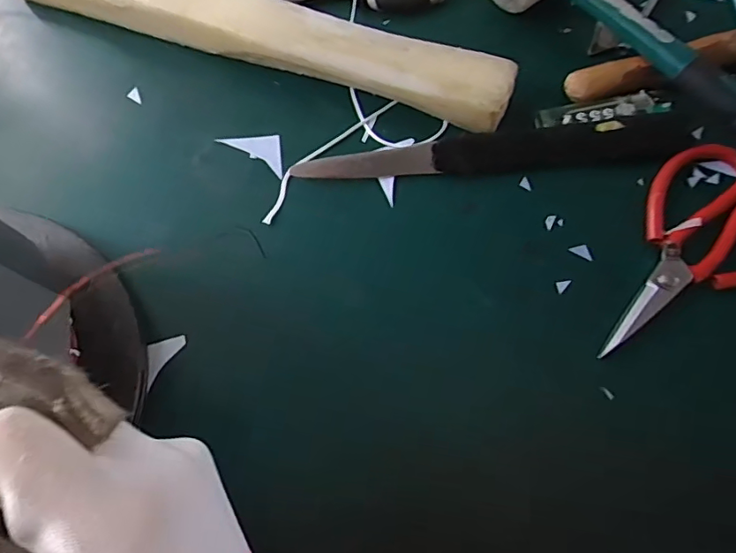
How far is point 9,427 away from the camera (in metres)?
0.14

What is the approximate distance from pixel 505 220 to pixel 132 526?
250 mm

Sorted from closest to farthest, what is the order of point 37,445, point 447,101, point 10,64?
point 37,445, point 447,101, point 10,64

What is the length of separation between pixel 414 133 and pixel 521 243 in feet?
0.32

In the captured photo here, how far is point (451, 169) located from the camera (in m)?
0.32

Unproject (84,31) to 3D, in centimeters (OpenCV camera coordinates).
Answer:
(-19.2, -16.6, 35.9)

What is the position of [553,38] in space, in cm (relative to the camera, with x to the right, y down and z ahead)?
(12.7, -16.2, 36.1)

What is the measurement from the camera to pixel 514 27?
0.36m

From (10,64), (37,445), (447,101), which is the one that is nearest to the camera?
(37,445)

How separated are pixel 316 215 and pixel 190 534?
0.20m

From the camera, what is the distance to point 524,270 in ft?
1.02

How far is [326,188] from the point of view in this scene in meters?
0.32

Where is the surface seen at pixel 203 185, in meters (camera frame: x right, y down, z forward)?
(-0.100, -0.055, 0.322)

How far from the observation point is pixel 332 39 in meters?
0.32

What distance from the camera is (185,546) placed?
16.0 centimetres

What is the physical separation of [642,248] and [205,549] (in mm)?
273

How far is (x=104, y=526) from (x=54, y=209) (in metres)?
0.23

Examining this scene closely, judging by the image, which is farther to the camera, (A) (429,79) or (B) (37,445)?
(A) (429,79)

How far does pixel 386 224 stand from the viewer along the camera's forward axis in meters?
0.32

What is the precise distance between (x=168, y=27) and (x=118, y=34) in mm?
44

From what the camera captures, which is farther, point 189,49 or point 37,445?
point 189,49

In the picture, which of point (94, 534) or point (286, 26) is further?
point (286, 26)

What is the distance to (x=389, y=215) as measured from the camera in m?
0.32
